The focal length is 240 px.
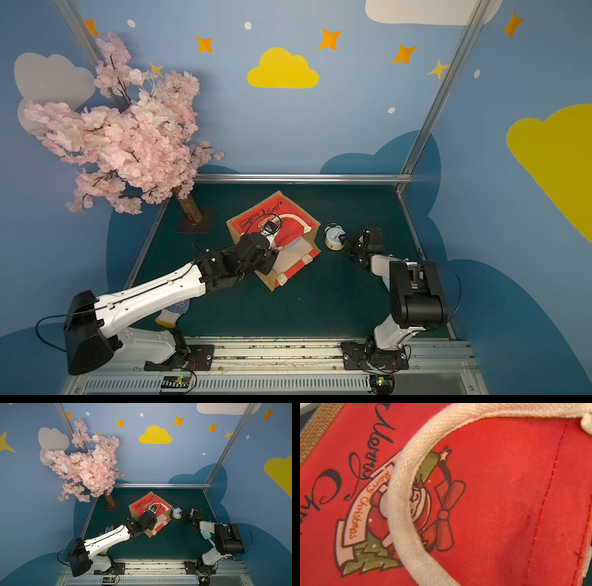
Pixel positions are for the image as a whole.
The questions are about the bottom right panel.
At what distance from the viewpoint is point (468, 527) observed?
14.1 centimetres

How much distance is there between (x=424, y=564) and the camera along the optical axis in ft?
0.442

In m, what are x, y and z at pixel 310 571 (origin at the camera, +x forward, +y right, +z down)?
(0.180, -0.087, 0.049)

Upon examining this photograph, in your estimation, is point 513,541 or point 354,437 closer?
point 513,541

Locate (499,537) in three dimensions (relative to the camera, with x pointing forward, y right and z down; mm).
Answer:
(128, 29, 23)

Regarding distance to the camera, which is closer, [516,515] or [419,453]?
[516,515]

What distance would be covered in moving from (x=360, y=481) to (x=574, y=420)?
0.156 meters

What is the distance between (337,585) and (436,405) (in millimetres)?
139

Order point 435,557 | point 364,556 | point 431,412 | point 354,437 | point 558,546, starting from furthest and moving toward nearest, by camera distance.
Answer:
point 354,437 → point 431,412 → point 364,556 → point 435,557 → point 558,546

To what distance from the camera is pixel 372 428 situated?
8.97 inches

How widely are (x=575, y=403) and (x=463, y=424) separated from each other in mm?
74

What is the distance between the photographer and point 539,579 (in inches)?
4.20

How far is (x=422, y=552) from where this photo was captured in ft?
0.462

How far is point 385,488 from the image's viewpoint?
0.190 meters

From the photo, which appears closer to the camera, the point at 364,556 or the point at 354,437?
the point at 364,556

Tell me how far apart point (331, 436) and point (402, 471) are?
98 millimetres

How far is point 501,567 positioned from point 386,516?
9.0 centimetres

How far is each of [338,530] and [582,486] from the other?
6.38 inches

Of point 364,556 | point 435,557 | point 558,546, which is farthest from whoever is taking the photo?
point 364,556

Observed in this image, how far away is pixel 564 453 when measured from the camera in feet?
0.435

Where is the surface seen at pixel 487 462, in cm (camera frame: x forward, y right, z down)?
(15.6, 2.7, -1.8)

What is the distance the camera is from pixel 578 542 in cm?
10.5

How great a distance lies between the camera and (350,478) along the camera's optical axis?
0.688 ft
